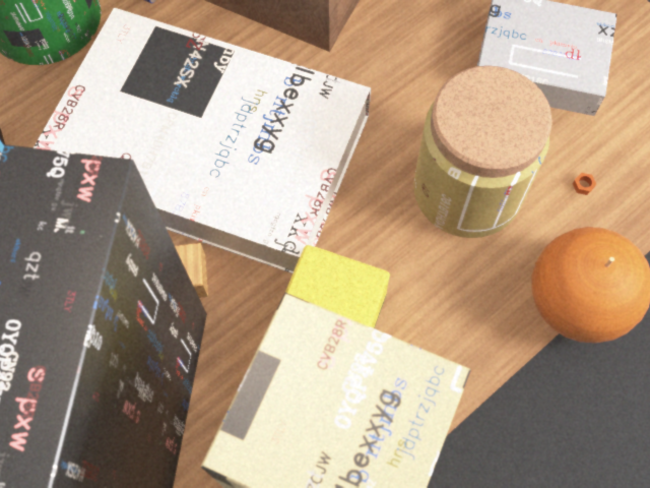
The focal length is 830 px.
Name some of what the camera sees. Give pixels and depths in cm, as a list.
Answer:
- jar (480, 150): 46.8 cm
- book (215, 134): 54.9 cm
- nut (588, 180): 56.8 cm
- box (553, 49): 58.0 cm

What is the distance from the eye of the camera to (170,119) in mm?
554

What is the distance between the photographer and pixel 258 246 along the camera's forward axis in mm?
530

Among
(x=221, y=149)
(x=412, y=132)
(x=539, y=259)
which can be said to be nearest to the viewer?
(x=539, y=259)

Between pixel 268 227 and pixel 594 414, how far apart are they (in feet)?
0.762

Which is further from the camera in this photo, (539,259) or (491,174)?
(539,259)

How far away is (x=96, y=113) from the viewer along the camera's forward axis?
0.556 meters

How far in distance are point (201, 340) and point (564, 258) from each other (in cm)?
22.9

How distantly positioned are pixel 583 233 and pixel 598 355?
3.34 inches

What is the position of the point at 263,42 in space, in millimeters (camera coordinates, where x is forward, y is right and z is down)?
(619, -45, -149)

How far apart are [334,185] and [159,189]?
0.116 metres

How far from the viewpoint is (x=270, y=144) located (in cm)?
54.6

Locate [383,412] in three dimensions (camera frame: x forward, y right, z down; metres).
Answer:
(0.299, 0.021, 0.060)

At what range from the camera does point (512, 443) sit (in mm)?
506

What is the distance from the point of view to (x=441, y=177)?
49.5 centimetres

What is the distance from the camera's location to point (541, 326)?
1.747 feet

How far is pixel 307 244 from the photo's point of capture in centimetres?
53.6
